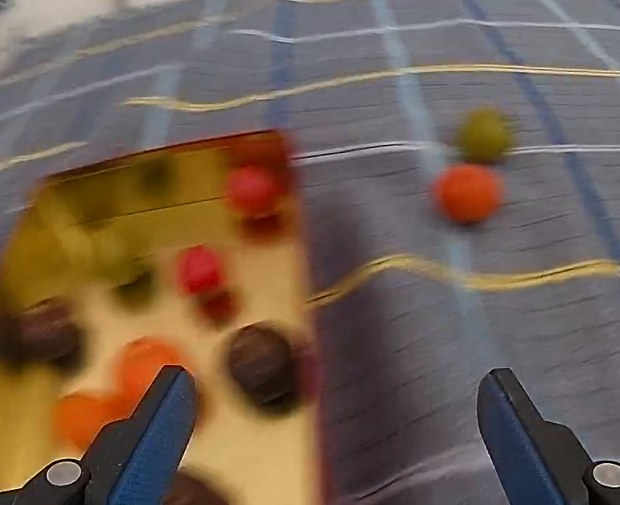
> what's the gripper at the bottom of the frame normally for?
grasping and moving objects
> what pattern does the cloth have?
It has crossing blue, white and yellow stripes on grey.
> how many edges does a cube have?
12
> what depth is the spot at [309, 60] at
It's 42.9 centimeters away.
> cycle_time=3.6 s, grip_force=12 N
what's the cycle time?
3.6 s
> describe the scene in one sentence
A blurry view past two gripper fingers of a shiny gold container holding red, orange, green and dark round items, with an orange and a green round item on a grey striped cloth beside it.
